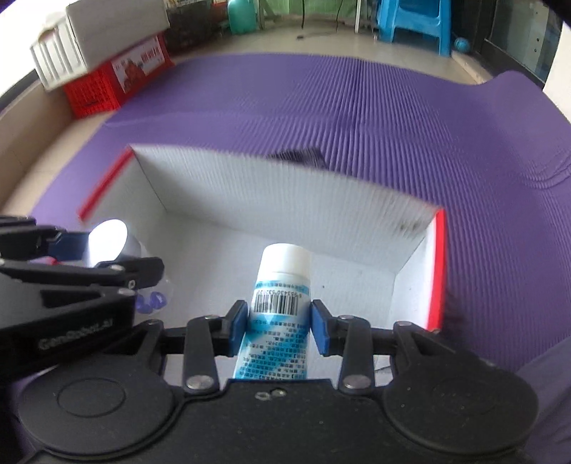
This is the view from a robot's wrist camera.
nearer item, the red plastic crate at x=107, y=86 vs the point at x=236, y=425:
The point at x=236, y=425.
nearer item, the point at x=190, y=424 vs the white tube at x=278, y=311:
The point at x=190, y=424.
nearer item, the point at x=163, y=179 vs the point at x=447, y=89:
The point at x=163, y=179.
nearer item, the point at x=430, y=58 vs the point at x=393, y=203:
The point at x=393, y=203.
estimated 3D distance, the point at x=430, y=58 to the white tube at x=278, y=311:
1150 millimeters.
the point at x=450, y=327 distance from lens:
209 millimeters.
